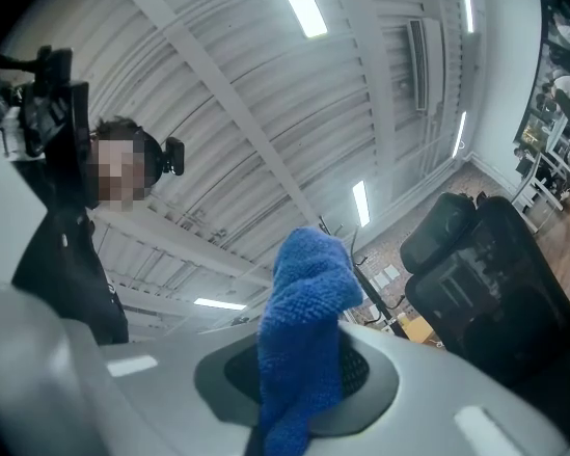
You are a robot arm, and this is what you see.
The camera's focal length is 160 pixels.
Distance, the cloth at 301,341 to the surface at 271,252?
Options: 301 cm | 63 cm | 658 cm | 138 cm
301 cm

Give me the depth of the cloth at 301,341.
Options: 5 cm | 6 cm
6 cm

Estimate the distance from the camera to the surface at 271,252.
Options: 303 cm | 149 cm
303 cm

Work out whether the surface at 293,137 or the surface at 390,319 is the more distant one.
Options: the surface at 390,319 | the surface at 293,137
the surface at 293,137

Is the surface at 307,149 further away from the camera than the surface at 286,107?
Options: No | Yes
Yes

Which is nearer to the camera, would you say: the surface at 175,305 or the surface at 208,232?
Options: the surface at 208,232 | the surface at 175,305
the surface at 208,232

